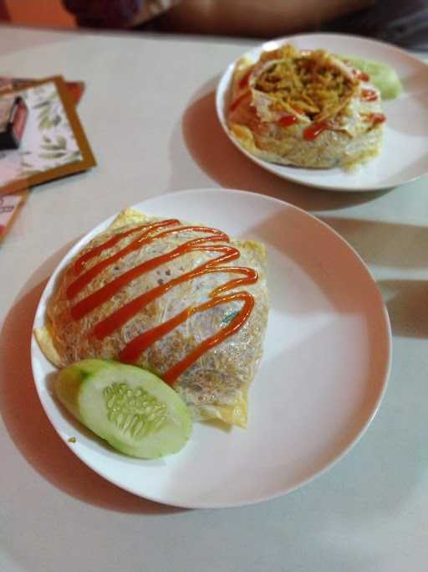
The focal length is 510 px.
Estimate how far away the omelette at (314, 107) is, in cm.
40.4
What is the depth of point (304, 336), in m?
0.293
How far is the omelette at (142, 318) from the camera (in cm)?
28.4
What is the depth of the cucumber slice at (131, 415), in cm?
25.4
